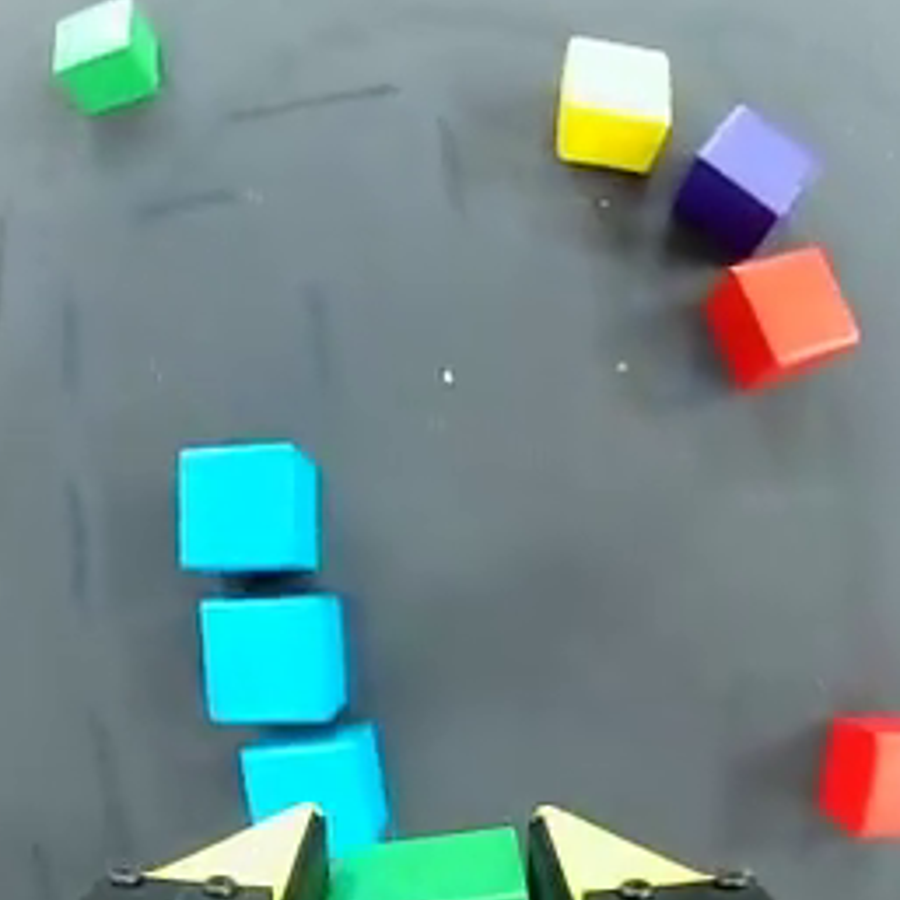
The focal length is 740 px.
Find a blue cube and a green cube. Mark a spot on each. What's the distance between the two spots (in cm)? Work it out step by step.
Blue cube: pixel (246, 502), depth ≈ 17.9 cm
Green cube: pixel (106, 47), depth ≈ 19.4 cm
Offset in the image plane ≈ 17.1 cm
Depth offset = 19.4 - 17.9 = 1.5 cm
Distance = √(offset in the image plane² + depth offset²) = √(17.1² + 1.5²) = 17.2 cm
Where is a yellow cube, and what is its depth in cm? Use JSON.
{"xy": [614, 103], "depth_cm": 18.1}
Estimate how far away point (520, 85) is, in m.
0.22
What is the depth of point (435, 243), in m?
0.21
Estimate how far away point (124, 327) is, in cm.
21.5
